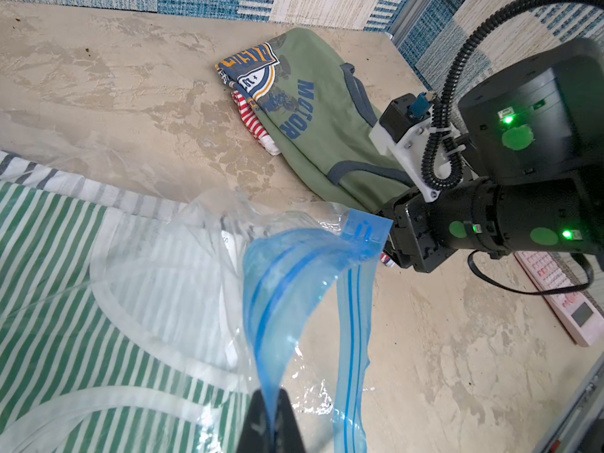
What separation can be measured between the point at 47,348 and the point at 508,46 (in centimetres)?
80.3

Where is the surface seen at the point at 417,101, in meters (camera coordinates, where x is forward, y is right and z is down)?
(0.291, 0.103, -0.107)

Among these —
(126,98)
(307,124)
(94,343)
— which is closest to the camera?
(94,343)

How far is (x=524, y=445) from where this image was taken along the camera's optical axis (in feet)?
1.235

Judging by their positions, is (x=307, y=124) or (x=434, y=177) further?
(x=307, y=124)

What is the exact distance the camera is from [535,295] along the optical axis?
1.694ft

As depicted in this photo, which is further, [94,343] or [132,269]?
[132,269]

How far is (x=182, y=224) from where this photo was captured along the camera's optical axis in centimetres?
29.3

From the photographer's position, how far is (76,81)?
331 mm

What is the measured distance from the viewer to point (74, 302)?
220mm

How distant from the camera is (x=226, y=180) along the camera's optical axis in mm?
359

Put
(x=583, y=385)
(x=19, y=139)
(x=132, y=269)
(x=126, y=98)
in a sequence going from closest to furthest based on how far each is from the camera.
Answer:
(x=132, y=269) < (x=19, y=139) < (x=126, y=98) < (x=583, y=385)

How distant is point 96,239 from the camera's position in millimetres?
245

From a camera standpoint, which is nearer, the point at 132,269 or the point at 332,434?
the point at 132,269

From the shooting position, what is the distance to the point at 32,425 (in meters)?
0.180

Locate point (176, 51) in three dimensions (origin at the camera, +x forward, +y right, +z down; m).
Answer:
(0.423, -0.181, -0.236)

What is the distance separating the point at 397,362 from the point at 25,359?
34.0 cm

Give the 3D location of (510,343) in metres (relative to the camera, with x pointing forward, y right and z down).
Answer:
(0.445, 0.280, 0.148)

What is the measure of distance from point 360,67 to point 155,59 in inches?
15.55

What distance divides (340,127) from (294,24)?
279 mm

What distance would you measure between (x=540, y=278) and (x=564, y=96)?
16.70 inches

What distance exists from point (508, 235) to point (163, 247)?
0.940ft

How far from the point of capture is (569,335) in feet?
1.661
